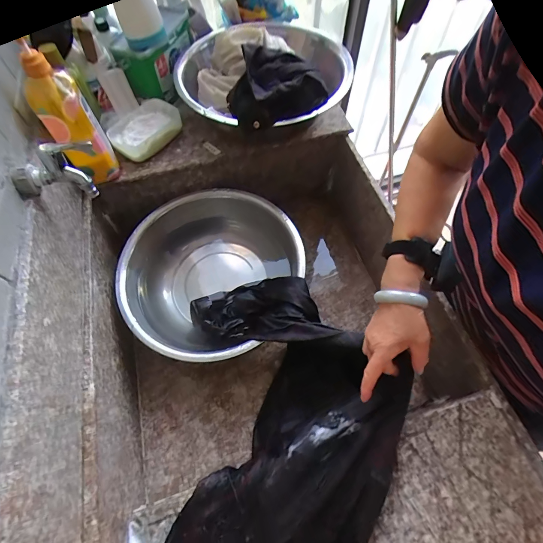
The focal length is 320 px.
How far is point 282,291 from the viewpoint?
61.5 centimetres

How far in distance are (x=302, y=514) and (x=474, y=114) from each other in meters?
0.520

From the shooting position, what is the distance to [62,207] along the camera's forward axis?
0.532 meters

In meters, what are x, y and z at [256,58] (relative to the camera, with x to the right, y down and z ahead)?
(-0.028, -0.391, 0.587)

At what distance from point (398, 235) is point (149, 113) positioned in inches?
23.08

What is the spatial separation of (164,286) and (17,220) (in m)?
0.329

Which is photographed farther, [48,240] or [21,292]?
[48,240]

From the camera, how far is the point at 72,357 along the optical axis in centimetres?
45.4

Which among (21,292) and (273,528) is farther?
(273,528)

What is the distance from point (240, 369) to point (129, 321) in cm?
24.6

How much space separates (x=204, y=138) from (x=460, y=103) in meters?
0.524

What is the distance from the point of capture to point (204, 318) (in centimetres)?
64.1

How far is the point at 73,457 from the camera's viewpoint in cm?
39.8

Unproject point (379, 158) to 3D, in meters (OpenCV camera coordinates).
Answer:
(0.536, -0.561, 1.590)

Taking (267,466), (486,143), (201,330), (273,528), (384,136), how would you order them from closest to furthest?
(486,143) → (273,528) → (267,466) → (201,330) → (384,136)

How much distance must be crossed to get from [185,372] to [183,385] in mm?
28

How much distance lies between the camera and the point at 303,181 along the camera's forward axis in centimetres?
85.4

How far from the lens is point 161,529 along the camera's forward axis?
0.480m

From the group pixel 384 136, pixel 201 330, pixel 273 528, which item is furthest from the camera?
pixel 384 136

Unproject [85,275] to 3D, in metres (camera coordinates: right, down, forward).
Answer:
(-0.316, 0.006, 0.545)

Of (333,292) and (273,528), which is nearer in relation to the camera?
(273,528)

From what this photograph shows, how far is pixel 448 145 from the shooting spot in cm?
42.4

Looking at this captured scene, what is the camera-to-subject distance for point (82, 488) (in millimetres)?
399
